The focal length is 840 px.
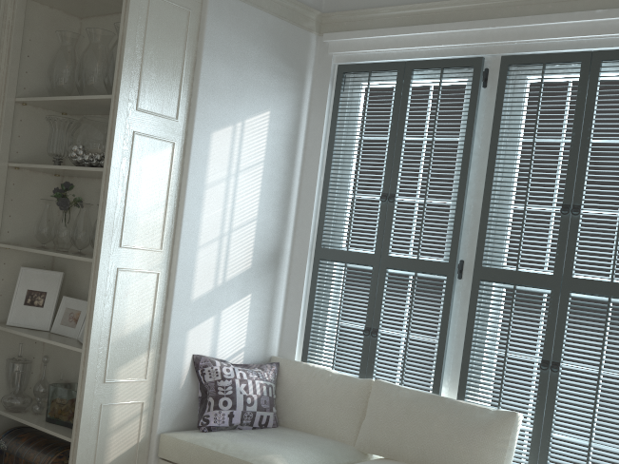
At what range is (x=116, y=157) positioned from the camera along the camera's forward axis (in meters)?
3.72

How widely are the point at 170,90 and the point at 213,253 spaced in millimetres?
796

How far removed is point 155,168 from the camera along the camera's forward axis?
389cm

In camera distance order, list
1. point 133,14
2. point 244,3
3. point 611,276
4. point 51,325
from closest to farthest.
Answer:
point 611,276 < point 133,14 < point 244,3 < point 51,325

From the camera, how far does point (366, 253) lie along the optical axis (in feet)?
13.9

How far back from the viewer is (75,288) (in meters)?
4.44

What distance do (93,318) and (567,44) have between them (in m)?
2.38

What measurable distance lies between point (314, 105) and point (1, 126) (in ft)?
5.22

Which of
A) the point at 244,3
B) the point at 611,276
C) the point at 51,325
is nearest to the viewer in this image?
the point at 611,276

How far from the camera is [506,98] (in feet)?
12.5

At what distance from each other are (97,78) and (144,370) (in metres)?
1.42

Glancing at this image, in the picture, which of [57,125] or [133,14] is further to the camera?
[57,125]

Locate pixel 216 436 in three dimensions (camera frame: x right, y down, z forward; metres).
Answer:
(-0.43, 0.95, 3.88)

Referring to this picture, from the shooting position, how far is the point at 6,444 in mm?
4104

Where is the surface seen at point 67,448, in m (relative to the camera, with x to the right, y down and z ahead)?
(-1.13, 1.01, 3.95)

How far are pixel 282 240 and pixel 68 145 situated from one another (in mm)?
1186

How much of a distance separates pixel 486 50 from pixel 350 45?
2.64 ft

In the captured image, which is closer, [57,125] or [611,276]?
[611,276]

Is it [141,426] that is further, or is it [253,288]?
[253,288]

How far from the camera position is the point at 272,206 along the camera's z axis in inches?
175

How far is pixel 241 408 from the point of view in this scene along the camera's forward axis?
13.3ft

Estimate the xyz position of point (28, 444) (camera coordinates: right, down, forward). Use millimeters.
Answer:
(-1344, 1017, 4037)

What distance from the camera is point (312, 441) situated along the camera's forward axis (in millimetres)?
3955
